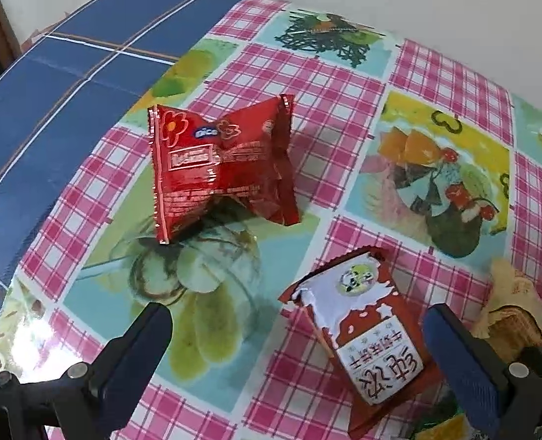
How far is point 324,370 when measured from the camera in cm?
13.4

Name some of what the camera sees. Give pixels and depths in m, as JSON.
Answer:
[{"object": "red packet", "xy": [218, 166], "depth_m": 0.129}, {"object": "table", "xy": [65, 117], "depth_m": 0.204}, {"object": "brown-and-white packet", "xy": [367, 339], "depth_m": 0.117}]

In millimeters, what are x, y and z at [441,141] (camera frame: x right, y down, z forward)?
(120, -57, 186)

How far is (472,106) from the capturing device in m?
0.202

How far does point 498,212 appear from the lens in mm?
165

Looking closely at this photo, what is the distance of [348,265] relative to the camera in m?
0.130

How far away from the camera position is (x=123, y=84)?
0.713ft

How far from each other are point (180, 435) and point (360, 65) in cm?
27.7

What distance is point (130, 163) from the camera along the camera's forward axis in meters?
0.181

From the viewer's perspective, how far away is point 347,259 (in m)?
0.133

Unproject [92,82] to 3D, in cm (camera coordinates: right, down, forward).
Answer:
(-16.5, -12.3, 22.2)

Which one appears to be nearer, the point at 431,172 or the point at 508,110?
the point at 431,172

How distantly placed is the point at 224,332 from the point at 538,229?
225mm

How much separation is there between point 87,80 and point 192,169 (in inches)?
7.69

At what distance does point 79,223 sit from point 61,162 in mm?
61

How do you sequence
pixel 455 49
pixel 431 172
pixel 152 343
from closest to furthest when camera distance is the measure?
pixel 152 343 < pixel 431 172 < pixel 455 49

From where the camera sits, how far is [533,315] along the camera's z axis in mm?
100

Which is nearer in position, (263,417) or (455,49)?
(263,417)
